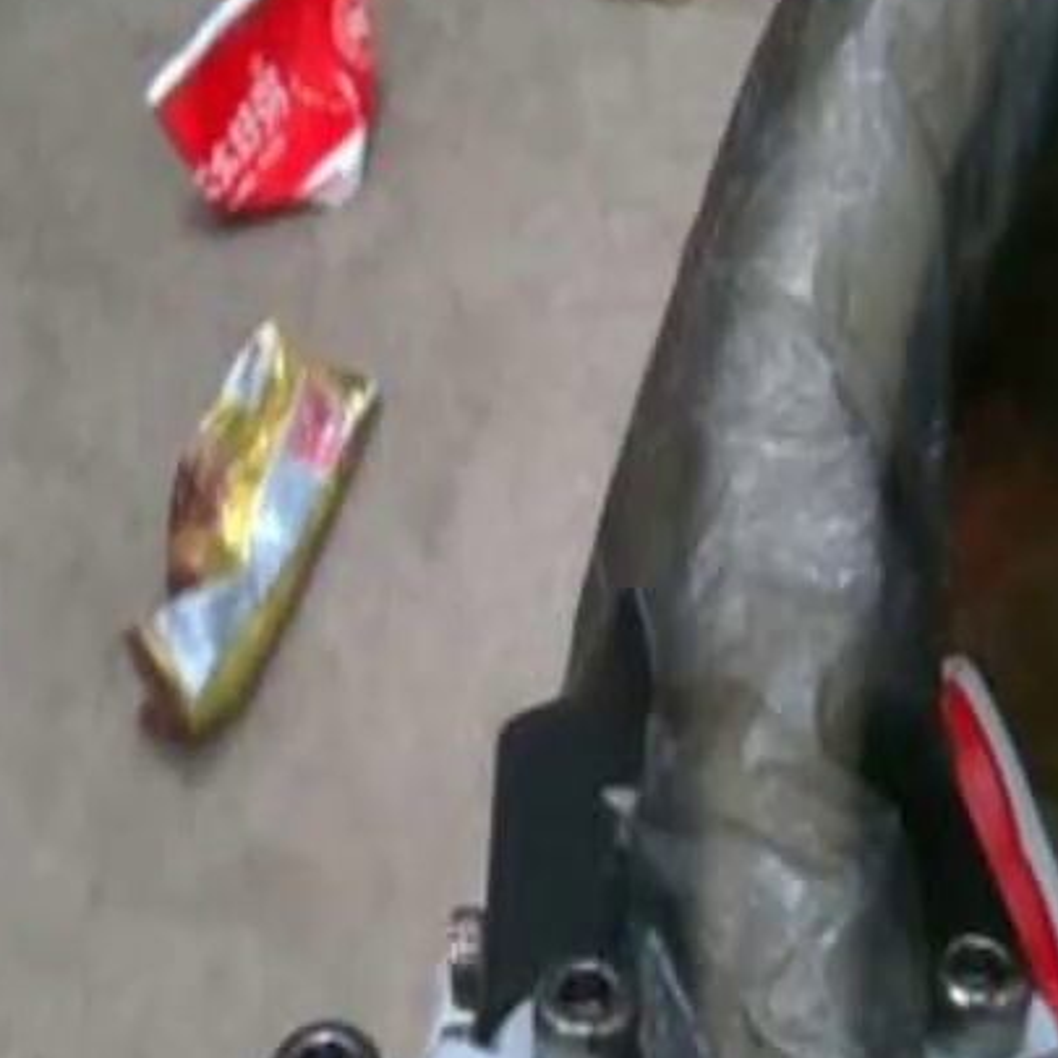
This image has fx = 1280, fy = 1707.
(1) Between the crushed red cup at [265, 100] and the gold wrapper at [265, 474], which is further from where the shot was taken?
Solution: The crushed red cup.
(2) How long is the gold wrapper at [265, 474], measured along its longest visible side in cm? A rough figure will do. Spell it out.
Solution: Seventeen centimetres.
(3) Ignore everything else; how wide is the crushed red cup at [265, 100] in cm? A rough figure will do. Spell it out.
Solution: Fourteen centimetres.
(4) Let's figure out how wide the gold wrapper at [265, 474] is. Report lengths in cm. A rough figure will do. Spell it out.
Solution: Seven centimetres.
